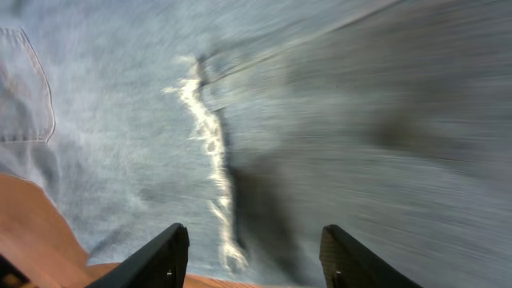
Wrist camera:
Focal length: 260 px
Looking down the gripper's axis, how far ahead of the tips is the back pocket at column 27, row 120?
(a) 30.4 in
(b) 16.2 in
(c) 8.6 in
c
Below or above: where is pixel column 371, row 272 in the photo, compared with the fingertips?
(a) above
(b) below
b
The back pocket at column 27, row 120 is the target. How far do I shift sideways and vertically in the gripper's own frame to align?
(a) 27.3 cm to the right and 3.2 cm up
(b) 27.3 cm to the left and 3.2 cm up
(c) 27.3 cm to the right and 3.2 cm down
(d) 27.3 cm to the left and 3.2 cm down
d
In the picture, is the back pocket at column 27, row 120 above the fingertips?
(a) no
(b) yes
b
